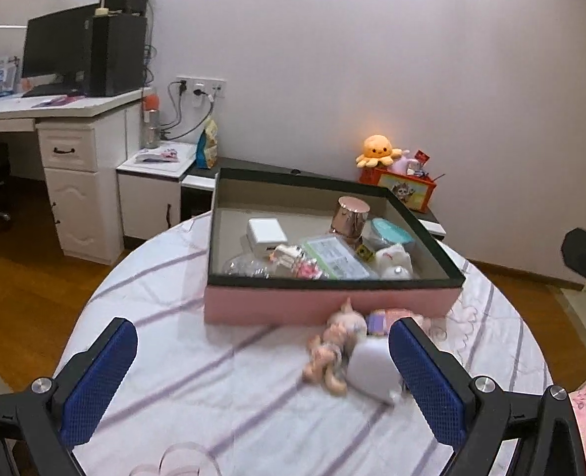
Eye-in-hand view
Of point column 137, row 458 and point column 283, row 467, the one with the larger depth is point column 283, row 467.
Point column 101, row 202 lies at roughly 103.6 centimeters from the camera.
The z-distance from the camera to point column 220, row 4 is 105.9 centimeters.
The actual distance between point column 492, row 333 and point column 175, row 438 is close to 36.9 centimeters.
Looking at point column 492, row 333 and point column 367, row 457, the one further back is point column 492, row 333.
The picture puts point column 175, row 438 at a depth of 16.5 centimeters.
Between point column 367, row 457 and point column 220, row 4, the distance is 155.4 centimeters.
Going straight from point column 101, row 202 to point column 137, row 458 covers 114.8 centimeters.
